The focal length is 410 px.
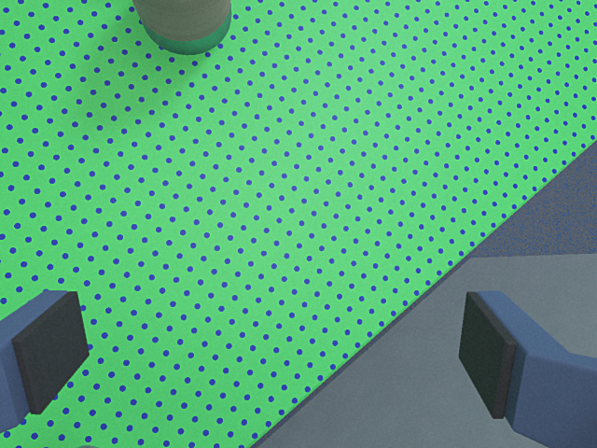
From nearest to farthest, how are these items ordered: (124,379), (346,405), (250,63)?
(124,379) < (250,63) < (346,405)

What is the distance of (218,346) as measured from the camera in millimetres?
222

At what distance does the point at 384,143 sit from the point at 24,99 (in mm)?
201

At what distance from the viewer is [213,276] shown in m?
0.226

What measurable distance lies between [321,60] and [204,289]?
149 millimetres

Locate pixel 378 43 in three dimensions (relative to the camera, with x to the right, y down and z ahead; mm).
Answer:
(49, -110, 252)

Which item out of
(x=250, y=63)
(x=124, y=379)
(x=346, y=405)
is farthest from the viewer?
(x=346, y=405)

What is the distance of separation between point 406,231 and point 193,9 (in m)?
0.162

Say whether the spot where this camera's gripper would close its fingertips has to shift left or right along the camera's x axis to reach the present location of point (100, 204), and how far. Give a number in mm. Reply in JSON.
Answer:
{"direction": "left", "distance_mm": 99}

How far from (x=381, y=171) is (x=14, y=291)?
208mm

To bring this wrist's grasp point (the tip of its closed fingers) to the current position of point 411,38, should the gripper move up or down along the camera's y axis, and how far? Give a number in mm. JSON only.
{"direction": "up", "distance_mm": 140}

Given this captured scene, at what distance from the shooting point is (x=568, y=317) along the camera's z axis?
25.25 inches

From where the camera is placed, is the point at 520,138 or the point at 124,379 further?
the point at 520,138

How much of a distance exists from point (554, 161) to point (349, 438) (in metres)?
0.683

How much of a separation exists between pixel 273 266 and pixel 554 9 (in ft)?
0.811

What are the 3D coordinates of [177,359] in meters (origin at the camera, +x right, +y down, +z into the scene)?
(-0.064, 0.072, 0.219)

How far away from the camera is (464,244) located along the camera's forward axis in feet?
0.807

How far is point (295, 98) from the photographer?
0.242m

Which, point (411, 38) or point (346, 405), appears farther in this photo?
point (346, 405)

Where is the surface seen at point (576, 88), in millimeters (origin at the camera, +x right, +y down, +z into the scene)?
(179, -87, 266)

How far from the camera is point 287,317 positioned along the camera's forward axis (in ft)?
0.750

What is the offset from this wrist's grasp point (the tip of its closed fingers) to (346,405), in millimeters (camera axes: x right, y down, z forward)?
(112, 369, 793)

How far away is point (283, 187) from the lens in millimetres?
236

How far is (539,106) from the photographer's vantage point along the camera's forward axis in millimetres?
262

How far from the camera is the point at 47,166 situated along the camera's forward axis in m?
0.220

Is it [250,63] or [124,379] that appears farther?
[250,63]

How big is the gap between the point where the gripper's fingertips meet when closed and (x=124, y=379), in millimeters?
146
